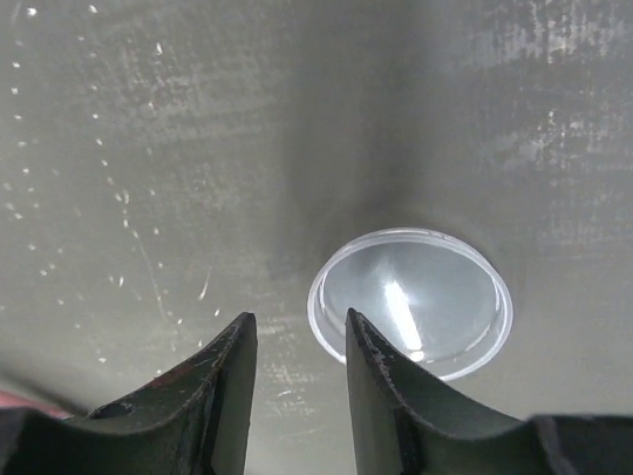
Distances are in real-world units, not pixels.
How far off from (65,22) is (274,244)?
0.086 metres

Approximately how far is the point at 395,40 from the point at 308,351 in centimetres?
11.7

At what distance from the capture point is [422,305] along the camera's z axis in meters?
0.156

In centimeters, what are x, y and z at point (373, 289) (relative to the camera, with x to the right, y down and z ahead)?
(1.9, 1.8, 15.7)

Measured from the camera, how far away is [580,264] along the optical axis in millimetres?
137

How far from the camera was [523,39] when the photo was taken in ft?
0.354

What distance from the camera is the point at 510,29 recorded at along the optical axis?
107 millimetres

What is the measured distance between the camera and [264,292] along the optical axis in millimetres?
168

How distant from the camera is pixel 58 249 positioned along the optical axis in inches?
6.91

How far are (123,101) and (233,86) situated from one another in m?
0.035

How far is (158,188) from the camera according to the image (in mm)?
151

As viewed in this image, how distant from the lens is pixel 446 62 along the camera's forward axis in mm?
114

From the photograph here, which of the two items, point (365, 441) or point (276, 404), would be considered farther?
point (276, 404)

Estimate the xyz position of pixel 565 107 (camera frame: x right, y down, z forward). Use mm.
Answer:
(61, -32, 114)

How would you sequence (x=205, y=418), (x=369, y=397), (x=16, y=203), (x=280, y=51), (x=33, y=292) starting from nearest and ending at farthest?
(x=205, y=418) < (x=369, y=397) < (x=280, y=51) < (x=16, y=203) < (x=33, y=292)

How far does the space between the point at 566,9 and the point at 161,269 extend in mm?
146

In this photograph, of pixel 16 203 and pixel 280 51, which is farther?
pixel 16 203
